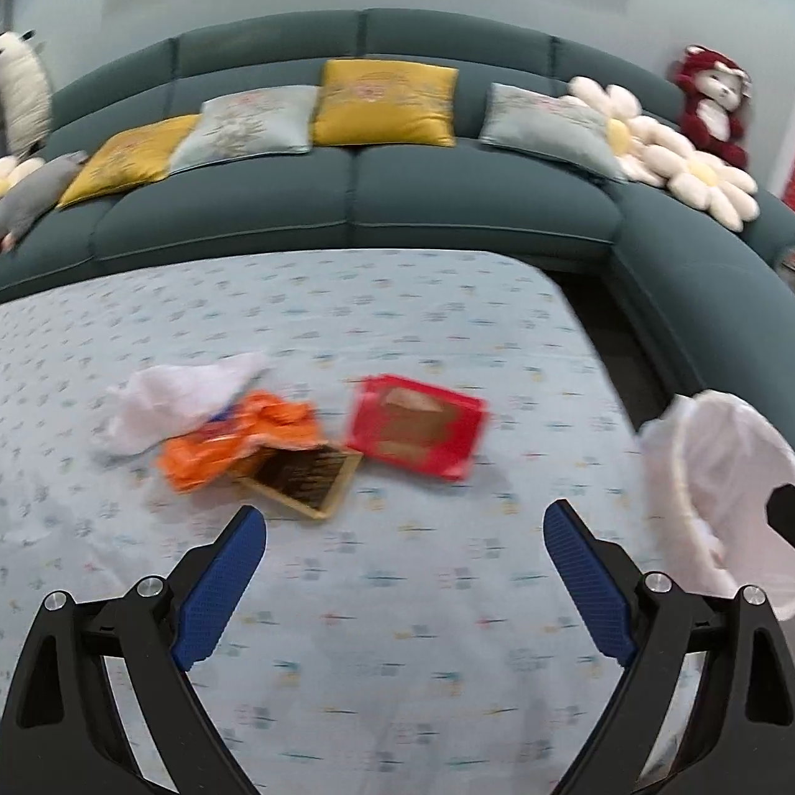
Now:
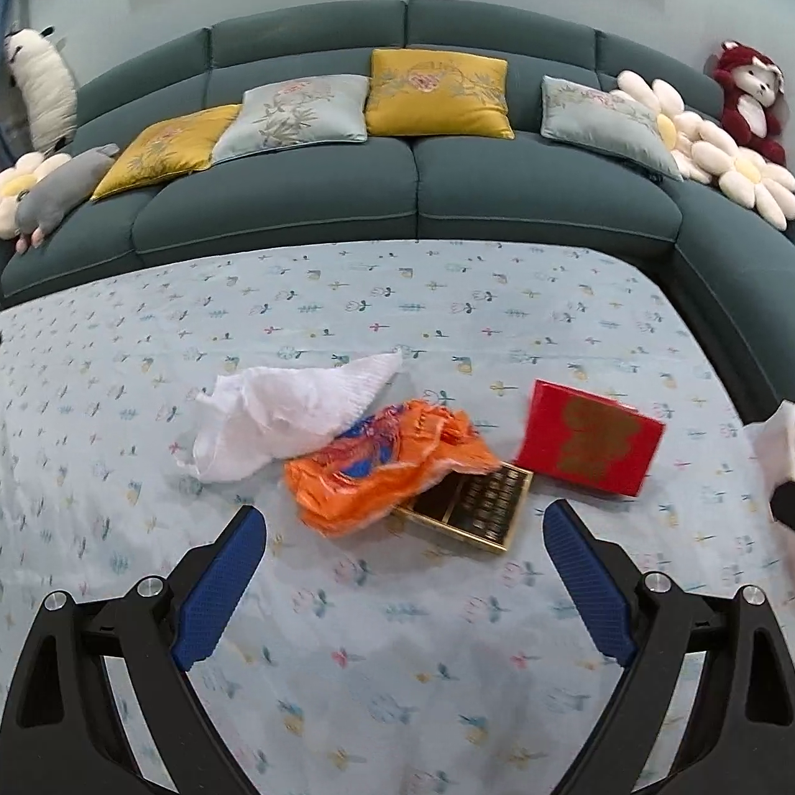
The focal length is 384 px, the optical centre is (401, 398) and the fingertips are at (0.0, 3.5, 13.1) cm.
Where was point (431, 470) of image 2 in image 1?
[245, 443]
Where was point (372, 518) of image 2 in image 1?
[208, 481]
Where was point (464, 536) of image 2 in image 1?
[292, 504]
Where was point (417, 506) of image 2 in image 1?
[258, 477]
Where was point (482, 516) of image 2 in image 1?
[304, 488]
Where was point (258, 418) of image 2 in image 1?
[146, 404]
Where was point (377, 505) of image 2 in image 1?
[211, 471]
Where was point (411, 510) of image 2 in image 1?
[252, 479]
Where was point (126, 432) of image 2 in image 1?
[64, 418]
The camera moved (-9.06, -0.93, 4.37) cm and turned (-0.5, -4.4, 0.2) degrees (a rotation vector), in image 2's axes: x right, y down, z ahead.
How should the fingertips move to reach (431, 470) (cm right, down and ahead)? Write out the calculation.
In image 1: (245, 443)
Lens distortion: too large to triangulate
Estimated depth ≈ 18.1 cm
Right of the camera = (x - centre x) · depth / focal length = (431 - 401) · 18.1 / 384 = 1.4 cm
Down from the camera = (y - centre y) · depth / focal length = (470 - 398) · 18.1 / 384 = 3.4 cm
From the fingertips = (right, down, depth) - fingertips = (1.4, 3.4, 18.1) - (0.0, 3.5, 13.1) = (1.4, -0.1, 5.0) cm
Between the fingers? no
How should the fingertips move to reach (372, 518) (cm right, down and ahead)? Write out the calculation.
In image 1: (208, 481)
Lens distortion: too large to triangulate
Estimated depth ≈ 18.3 cm
Right of the camera ≈ -1.5 cm
Down from the camera ≈ 6.0 cm
From the fingertips = (right, down, depth) - fingertips = (-1.5, 6.0, 18.3) - (0.0, 3.5, 13.1) = (-1.5, 2.5, 5.2) cm
Between the fingers? no
